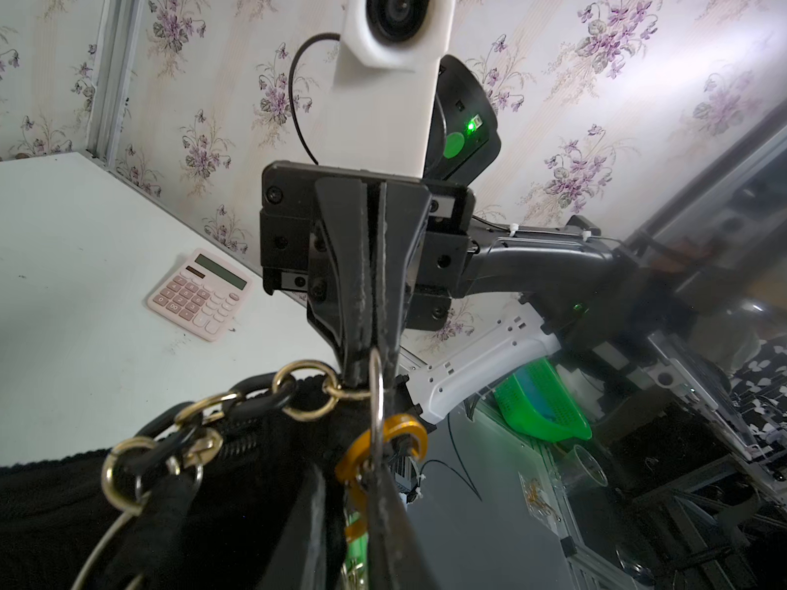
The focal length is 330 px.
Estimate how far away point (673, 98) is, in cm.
53.6
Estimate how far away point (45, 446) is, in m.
0.334
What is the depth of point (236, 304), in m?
0.589
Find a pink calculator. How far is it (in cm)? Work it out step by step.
Position in the image: (200, 296)
Opposite edges: (171, 274), (236, 311)
Apparent size = √((236 − 171)² + (311 − 274)²) = 75 px
True size ≈ 12.0 cm
Distance from the camera = focal length × true size ÷ apparent size = 330 × 12.0 ÷ 75 = 52.8 cm
